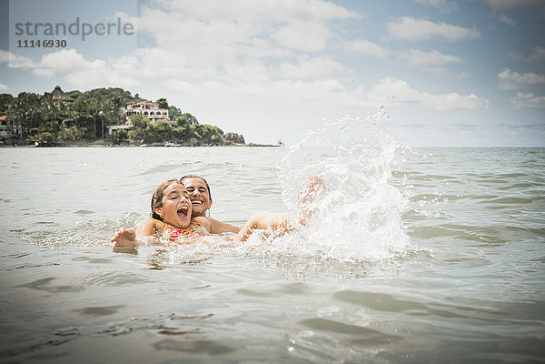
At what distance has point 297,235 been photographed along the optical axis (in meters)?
4.18

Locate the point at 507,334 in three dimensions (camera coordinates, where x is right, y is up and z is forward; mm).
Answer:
(1254, -813, 2041)

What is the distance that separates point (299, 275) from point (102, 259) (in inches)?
74.1

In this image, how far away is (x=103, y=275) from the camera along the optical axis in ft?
10.1

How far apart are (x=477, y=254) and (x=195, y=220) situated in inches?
132

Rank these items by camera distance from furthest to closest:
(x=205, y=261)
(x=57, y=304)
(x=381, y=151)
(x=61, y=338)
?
(x=381, y=151) → (x=205, y=261) → (x=57, y=304) → (x=61, y=338)

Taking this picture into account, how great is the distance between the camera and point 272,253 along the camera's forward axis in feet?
12.7

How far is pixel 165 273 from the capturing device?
3.18 metres

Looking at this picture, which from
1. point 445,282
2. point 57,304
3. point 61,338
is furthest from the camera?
point 445,282

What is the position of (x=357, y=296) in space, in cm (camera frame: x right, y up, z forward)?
(57, -77, 258)

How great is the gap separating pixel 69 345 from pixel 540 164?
69.5 ft

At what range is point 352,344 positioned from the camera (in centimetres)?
193

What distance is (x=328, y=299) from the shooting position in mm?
2516

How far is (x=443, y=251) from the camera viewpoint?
159 inches

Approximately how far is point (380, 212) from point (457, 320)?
221 centimetres

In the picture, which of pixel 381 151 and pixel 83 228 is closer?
pixel 381 151

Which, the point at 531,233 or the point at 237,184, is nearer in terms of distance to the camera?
the point at 531,233

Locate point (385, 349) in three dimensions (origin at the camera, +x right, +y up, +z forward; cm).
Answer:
(56, -82, 188)

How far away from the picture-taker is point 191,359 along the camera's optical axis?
1762mm

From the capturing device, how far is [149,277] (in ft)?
10.0

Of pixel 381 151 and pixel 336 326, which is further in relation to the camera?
pixel 381 151

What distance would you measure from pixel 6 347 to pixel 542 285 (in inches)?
137

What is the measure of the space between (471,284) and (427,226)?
103 inches
